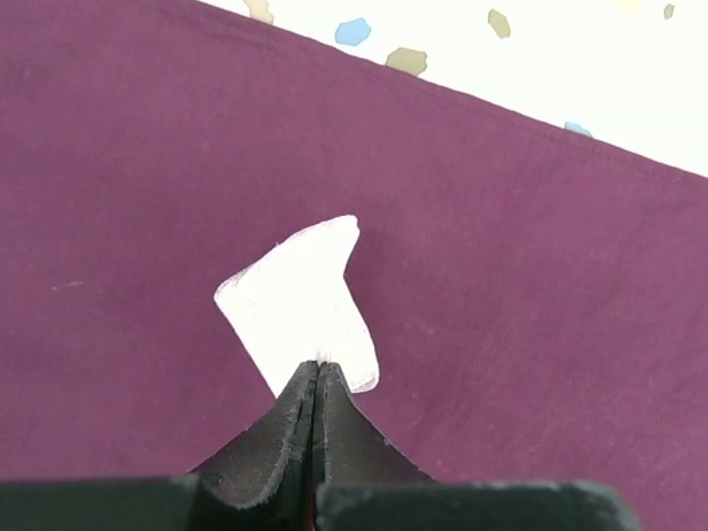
Kindly provide the distance between the surgical pack at pixel <75, 200> and point <429, 141>. Give it in centimetres. Format: JSON
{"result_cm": 15.2}

Camera-to-white tag at pixel <299, 310> range? Give it in centimetres. Format: JSON
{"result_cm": 21.0}

I'd like the distance from the camera to the surgical pack at pixel <75, 200>. Give it in centimetres. Format: JSON
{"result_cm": 22.3}

What's the 3D distance point <48, 6> to the white tag at pixel <299, 310>? Give it in centimetres. Format: JSON
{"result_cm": 16.9}

